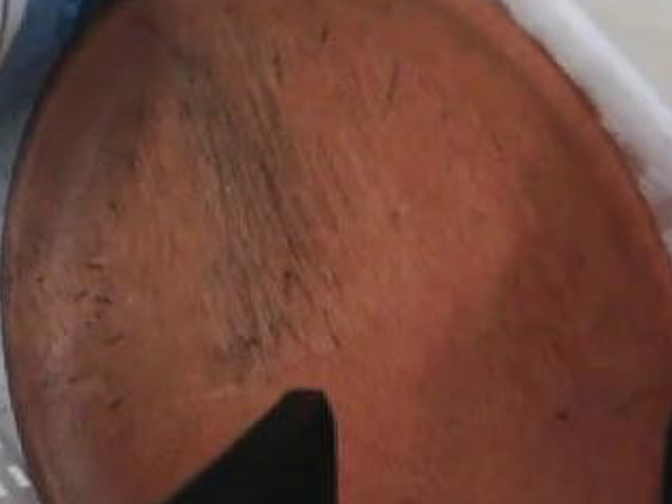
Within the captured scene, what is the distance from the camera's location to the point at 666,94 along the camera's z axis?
21.3cm

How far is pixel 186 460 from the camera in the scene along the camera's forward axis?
200 millimetres

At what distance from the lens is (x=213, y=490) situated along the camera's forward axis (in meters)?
0.09

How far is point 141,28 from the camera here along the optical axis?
0.20m

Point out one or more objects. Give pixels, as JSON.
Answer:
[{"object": "plate", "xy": [326, 230]}]
